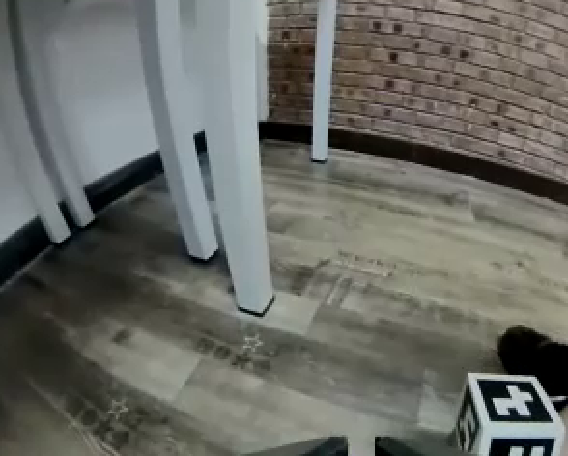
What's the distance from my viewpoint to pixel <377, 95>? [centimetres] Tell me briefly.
Around 123 centimeters.
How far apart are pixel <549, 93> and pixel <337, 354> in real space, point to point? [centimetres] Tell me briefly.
About 130 centimeters apart.
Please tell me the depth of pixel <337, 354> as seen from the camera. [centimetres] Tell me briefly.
It's about 45 centimeters away.
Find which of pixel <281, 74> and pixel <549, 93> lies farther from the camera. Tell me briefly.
Pixel <281, 74> is the more distant one.
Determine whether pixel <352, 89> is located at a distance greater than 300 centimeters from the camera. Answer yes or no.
no
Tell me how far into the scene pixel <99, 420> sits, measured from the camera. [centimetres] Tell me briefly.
37 centimeters or so.
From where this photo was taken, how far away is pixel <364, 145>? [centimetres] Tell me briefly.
Around 134 centimeters.
